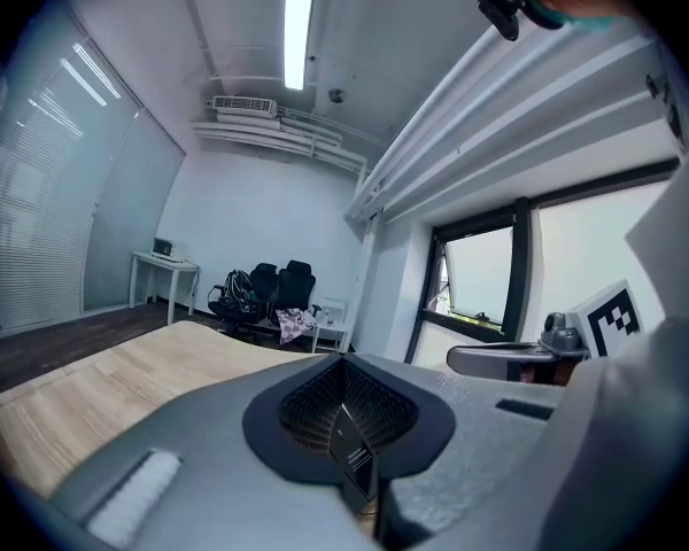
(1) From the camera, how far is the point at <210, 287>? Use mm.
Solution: about 2154 millimetres
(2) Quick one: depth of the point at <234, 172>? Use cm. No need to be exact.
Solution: about 221 centimetres
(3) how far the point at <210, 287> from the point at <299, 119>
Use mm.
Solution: about 2770 millimetres
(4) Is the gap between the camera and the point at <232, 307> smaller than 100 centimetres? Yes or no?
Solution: no
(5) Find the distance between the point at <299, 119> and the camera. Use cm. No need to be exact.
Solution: about 197 centimetres
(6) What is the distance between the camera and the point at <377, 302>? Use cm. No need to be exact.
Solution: about 204 centimetres
